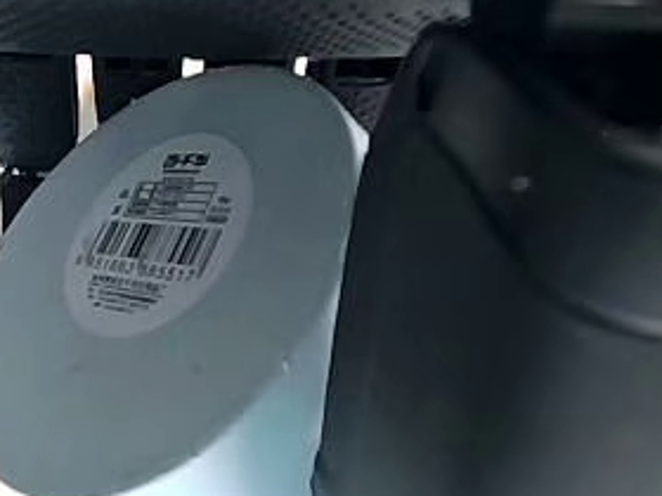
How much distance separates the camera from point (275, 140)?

100 mm

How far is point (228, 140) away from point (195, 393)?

40 mm

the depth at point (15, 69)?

125 mm

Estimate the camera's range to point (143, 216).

104 mm

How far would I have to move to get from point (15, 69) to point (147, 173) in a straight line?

41 mm

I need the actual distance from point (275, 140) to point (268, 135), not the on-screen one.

2 mm

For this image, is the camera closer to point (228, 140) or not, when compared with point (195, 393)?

no

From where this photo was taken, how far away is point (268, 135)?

101 mm

